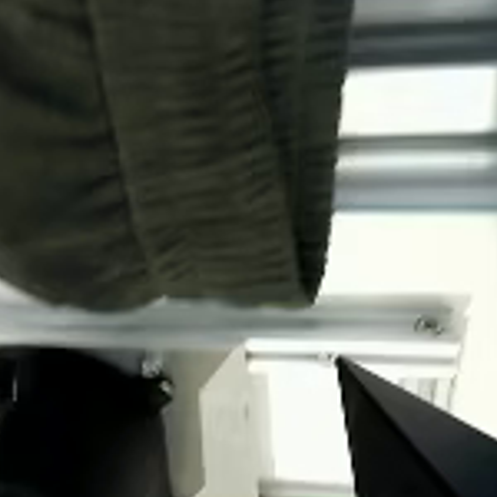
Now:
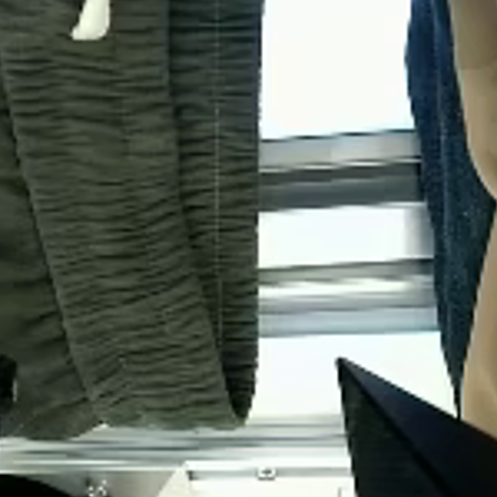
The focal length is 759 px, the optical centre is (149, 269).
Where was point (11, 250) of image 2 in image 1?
[69, 104]
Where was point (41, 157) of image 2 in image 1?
out of view
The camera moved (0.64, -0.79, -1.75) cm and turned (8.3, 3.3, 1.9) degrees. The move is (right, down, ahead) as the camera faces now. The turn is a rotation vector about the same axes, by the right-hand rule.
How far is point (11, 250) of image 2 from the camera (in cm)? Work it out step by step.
Same point in image 1: (69, 104)
Lens distortion: small
Without the rotation = (69, 104) rotated by (-8.3, -3.3, -1.9) degrees = (23, 219)
Shift in y = 219 - 250 = -31 px
Pixels from centre = 219 - 269 = -50 px
Depth = (focal length · move down - pixels from centre · move ahead) / shift = (759 · (-0.79) - (-50) · (-1.75)) / (-31) = (-599.61 - 87.5) / (-31) = -687.11 / (-31) = 22.2 cm
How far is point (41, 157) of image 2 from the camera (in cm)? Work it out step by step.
Same point in image 1: out of view, so can't triangulate
Depth ≈ 20.5 cm
